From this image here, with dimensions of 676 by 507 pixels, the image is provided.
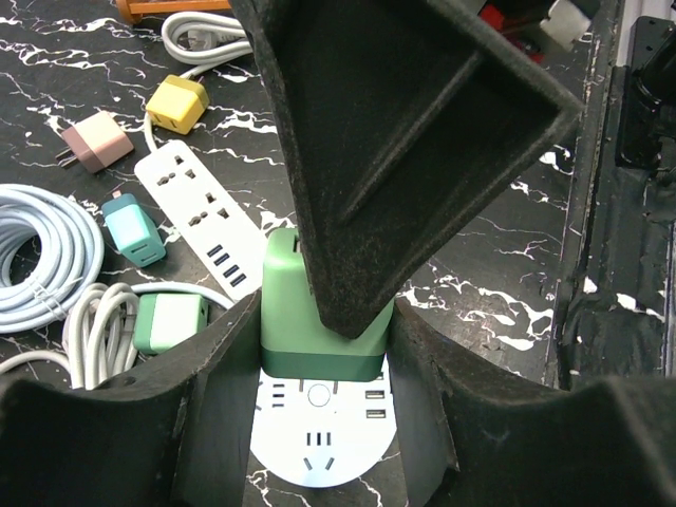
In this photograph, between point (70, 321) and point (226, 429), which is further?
point (70, 321)

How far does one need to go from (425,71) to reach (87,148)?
0.37 meters

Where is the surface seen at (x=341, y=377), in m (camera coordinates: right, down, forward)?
(0.004, 0.039, 0.132)

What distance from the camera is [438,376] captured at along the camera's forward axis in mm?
80

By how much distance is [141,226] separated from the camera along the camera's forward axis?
0.31 m

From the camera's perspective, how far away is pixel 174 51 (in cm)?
40.1

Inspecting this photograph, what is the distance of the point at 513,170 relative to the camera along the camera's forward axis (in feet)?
0.26

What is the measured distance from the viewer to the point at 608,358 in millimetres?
305

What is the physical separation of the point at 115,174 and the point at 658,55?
50.9 cm

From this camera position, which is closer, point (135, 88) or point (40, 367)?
point (40, 367)

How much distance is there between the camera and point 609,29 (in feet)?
1.45

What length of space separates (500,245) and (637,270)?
0.11 metres

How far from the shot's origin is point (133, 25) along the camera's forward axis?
1.511 feet

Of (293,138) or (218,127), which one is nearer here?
(293,138)

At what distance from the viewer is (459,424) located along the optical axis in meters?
0.06

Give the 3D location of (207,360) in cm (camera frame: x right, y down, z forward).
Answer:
(-2.6, 2.2, 8.9)

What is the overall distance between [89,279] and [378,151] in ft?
0.99

